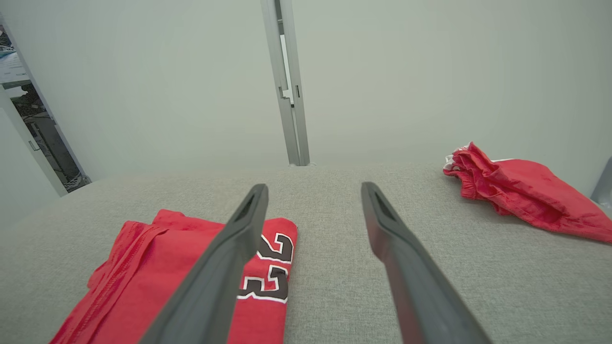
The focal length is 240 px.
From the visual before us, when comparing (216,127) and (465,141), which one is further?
(216,127)

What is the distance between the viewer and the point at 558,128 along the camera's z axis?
64.3 cm

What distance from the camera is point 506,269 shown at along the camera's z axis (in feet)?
0.755

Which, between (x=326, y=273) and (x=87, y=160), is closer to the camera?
(x=326, y=273)

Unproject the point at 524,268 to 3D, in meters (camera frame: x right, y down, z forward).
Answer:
(0.223, 0.100, 0.228)

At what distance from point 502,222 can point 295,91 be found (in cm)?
60.5

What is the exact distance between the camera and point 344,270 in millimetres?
250

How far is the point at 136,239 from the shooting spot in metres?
0.266

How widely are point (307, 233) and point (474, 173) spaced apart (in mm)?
240

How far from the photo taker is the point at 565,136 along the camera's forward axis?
2.126ft

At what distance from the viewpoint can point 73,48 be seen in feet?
2.543

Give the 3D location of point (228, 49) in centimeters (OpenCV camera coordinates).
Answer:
(-22.9, -36.3, 70.2)

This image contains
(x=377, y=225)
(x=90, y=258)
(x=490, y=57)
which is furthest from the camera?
(x=490, y=57)

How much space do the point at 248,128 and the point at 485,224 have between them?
699mm

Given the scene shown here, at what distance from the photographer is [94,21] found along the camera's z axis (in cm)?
72.3

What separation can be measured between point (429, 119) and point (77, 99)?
1.259 meters

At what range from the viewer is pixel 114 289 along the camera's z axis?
0.224m

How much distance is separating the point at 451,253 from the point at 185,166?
0.918 meters

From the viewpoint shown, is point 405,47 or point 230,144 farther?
point 230,144

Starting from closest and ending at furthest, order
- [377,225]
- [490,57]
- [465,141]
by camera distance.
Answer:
[377,225]
[490,57]
[465,141]

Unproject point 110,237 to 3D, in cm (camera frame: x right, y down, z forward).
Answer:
(-29.6, 10.2, 34.9)

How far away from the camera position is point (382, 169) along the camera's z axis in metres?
0.453

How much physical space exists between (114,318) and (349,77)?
69.4 cm
